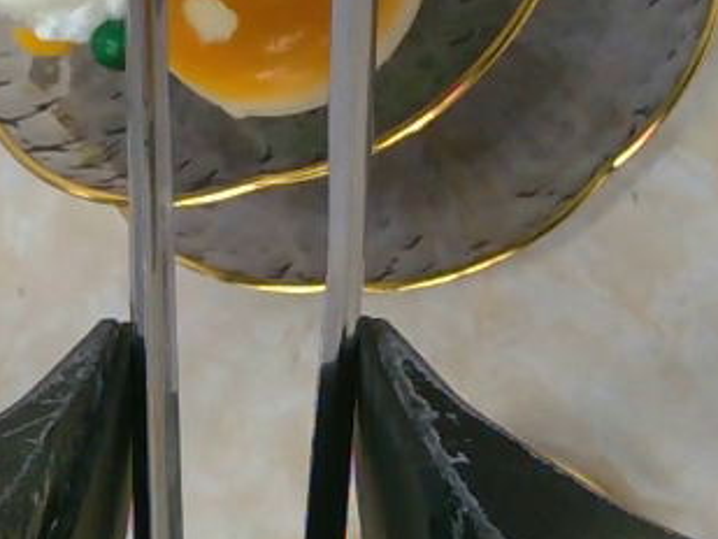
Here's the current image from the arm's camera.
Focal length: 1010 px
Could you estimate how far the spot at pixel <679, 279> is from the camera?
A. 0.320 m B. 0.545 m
A. 0.320 m
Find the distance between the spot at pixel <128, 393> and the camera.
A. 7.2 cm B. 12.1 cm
B. 12.1 cm
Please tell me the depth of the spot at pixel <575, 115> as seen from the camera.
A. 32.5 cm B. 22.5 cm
A. 32.5 cm
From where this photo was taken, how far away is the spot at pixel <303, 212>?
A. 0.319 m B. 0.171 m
A. 0.319 m
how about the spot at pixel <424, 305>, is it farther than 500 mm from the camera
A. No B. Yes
A. No
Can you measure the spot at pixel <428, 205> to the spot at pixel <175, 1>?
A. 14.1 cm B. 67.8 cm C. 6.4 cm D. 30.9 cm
A. 14.1 cm
